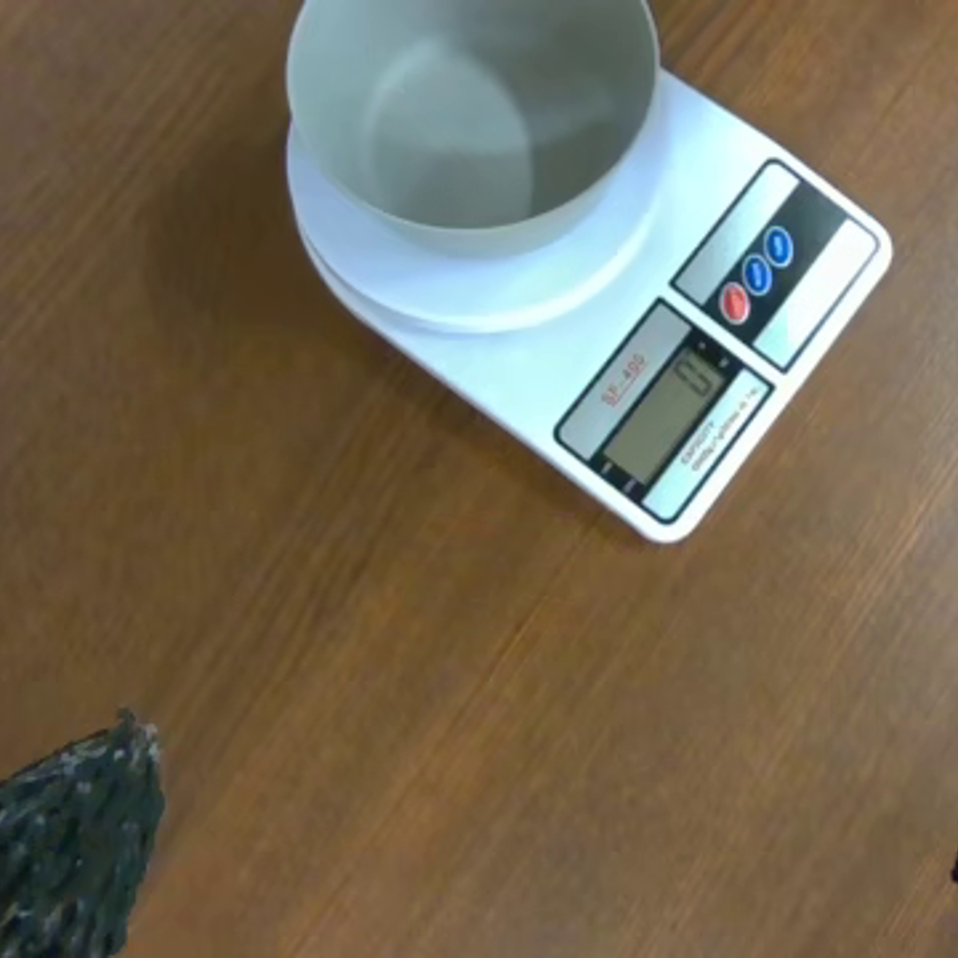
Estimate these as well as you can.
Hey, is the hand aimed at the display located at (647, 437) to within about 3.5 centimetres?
No.

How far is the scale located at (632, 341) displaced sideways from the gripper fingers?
2.1 centimetres right.

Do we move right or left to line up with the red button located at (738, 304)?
Right.

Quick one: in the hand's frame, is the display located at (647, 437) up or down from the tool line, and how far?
5.4 centimetres down.

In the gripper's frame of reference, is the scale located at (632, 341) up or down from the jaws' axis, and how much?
2.3 centimetres down.

